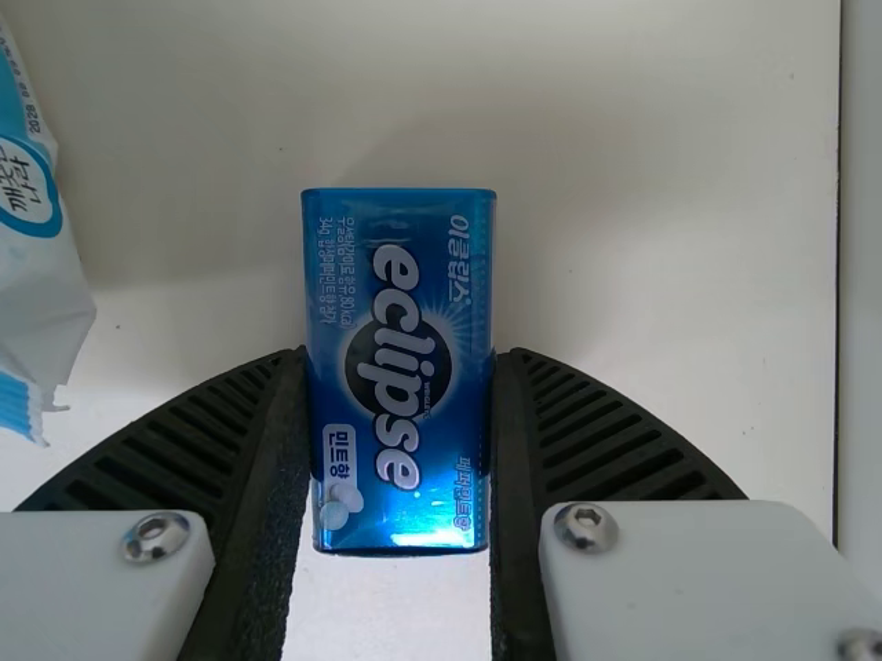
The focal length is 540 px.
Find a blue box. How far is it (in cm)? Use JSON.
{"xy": [396, 258], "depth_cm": 9.9}
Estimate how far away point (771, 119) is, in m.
0.126
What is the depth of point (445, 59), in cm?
11.7
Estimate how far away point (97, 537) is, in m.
0.061
